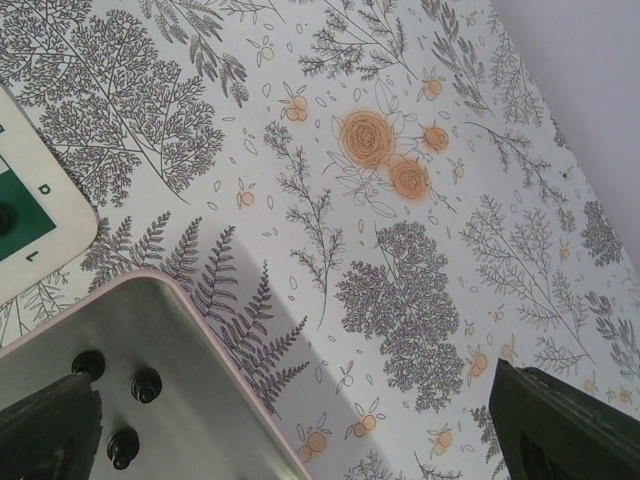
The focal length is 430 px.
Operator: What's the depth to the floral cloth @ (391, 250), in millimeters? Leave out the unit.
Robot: 293
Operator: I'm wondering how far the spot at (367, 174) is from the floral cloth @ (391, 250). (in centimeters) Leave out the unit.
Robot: 5.3
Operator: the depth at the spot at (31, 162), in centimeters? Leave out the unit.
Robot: 21.4
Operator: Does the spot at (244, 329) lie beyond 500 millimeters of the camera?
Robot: No.
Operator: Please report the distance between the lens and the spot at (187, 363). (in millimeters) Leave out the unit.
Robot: 234
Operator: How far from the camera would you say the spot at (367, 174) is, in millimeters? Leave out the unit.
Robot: 290
